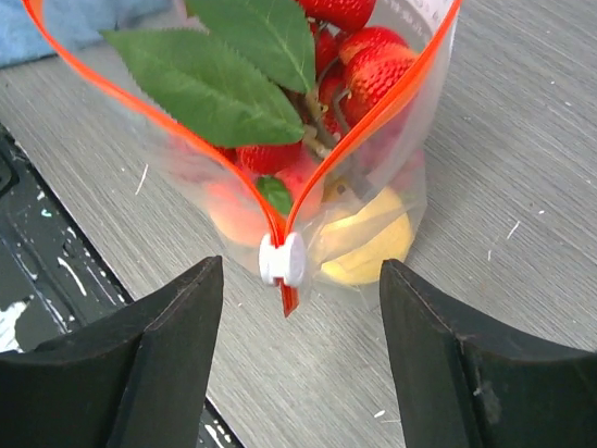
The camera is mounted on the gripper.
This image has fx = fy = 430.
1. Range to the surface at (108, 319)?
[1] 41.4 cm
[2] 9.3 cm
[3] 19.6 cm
[2] 9.3 cm
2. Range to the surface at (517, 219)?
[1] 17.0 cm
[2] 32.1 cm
[2] 32.1 cm
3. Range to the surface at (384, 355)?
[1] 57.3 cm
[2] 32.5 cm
[2] 32.5 cm
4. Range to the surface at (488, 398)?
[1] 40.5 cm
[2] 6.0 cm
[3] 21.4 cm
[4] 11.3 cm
[2] 6.0 cm
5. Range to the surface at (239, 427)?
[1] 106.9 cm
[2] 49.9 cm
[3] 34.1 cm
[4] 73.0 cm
[3] 34.1 cm
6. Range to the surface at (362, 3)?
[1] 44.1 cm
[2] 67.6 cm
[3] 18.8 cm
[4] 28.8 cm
[3] 18.8 cm
